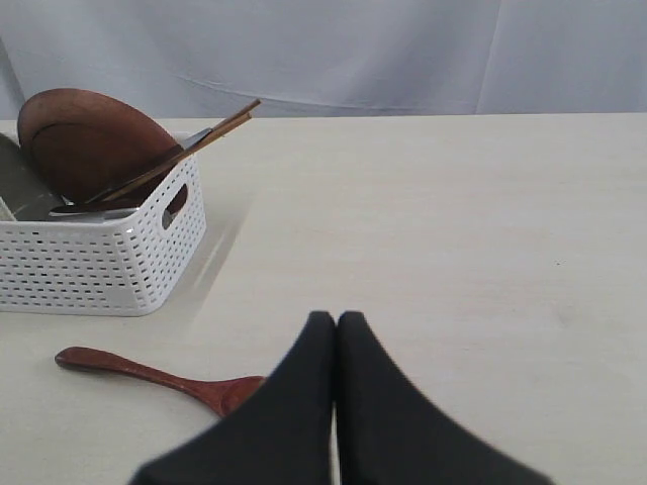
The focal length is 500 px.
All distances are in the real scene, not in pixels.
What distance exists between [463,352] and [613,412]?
0.089 metres

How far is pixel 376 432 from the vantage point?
0.067m

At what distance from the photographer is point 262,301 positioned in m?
0.389

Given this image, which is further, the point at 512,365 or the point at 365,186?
the point at 365,186

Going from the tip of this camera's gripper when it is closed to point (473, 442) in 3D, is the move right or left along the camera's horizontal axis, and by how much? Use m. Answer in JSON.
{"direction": "right", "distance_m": 0.018}

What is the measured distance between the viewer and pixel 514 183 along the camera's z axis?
50.6cm

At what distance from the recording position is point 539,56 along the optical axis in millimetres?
865

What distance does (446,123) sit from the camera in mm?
636

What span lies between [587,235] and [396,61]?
599 mm

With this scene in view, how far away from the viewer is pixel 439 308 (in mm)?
369

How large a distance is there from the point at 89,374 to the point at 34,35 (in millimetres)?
913

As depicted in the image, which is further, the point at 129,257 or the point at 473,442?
the point at 129,257

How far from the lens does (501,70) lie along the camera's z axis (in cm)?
89.5

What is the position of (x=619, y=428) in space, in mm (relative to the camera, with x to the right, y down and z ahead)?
(167, 116, 283)

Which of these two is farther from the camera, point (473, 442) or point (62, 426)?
point (62, 426)

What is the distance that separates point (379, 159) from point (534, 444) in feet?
1.162

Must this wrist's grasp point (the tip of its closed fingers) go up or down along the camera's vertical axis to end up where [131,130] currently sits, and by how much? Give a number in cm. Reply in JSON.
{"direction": "up", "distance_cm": 11.1}

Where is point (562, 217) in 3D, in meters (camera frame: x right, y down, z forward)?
(0.216, -0.005, 0.452)

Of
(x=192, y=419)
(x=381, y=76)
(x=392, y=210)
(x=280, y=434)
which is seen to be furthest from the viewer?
(x=381, y=76)

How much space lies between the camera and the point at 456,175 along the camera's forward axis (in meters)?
0.527

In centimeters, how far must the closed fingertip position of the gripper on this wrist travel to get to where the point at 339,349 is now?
2.5

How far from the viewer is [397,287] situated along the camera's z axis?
0.390m

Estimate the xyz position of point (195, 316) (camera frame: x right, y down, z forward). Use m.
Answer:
(-0.097, 0.071, 0.381)

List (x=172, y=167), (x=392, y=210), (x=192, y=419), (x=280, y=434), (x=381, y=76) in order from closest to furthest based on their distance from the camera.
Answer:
(x=280, y=434) → (x=192, y=419) → (x=172, y=167) → (x=392, y=210) → (x=381, y=76)

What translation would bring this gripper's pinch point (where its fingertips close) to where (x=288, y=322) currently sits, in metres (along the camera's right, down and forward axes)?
(-0.027, 0.040, 0.247)

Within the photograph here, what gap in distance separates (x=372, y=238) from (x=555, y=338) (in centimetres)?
16.8

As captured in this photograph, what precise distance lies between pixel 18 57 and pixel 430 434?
122.2 cm
